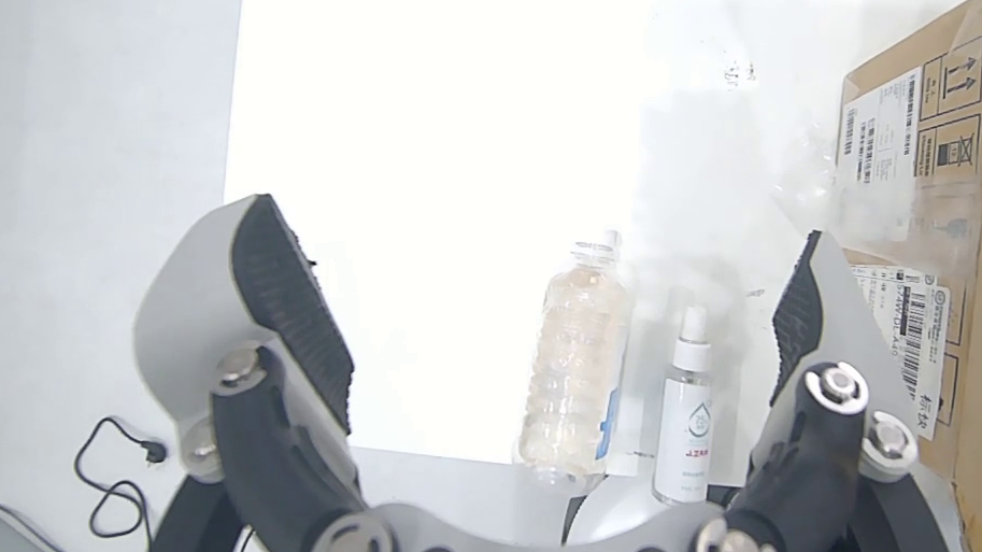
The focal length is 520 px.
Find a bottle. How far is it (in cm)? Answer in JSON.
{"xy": [572, 397], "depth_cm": 35.2}
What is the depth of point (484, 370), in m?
0.403
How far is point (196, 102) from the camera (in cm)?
106.4
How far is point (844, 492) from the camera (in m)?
0.070
